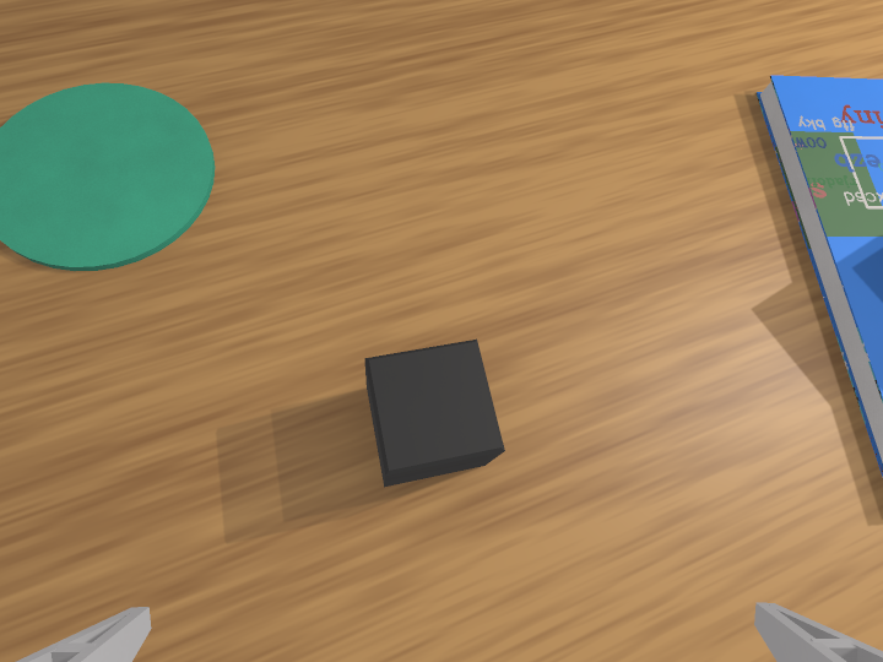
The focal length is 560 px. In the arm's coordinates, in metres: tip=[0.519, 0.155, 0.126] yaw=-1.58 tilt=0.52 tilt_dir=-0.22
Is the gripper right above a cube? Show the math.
Cube: at (432, 412)
Spot straight below the gripper: (408, 575)
Gap right in the picture ≈ 0.005 m
Gap up in the picture ≈ 0.055 m
Picture right, in the arm's axes = (cos(yaw), sin(yaw)) = (cos(-1.58), sin(-1.58)) = (-0.009, -1.000)
Picture up, in the arm's axes = (-sin(yaw), cos(yaw)) = (1.000, -0.009)
Move = gap right × picture right + gap up × picture up = 0.005 × (-0.009, -1.000) + 0.055 × (1.000, -0.009) = (0.055, -0.005) m
Goal = tip + move = (0.519, 0.155) + (0.055, -0.005) = (0.574, 0.150) m
Length of the move = √(0.055² + (-0.005)²) = 0.055 m
Lined up (within 0.02 m)? 0.055 ≥ 0.02, so no
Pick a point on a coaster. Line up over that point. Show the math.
Coaster: at (101, 177)
Spot straight below the gripper: (408, 575)
Gap right in the picture ≈ -0.148 m
Gap up in the picture ≈ 0.173 m
Picture right, in the arm's axes = (cos(yaw), sin(yaw)) = (cos(-1.58), sin(-1.58)) = (-0.009, -1.000)
Picture up, in the arm's axes = (-sin(yaw), cos(yaw)) = (1.000, -0.009)
Move = gap right × picture right + gap up × picture up = -0.148 × (-0.009, -1.000) + 0.173 × (1.000, -0.009) = (0.174, 0.146) m
Goal = tip + move = (0.519, 0.155) + (0.174, 0.146) = (0.693, 0.301) m
Length of the move = √(0.174² + 0.146²) = 0.227 m
Lined up to begin with (within 0.02 m)? 0.227 ≥ 0.02, so no
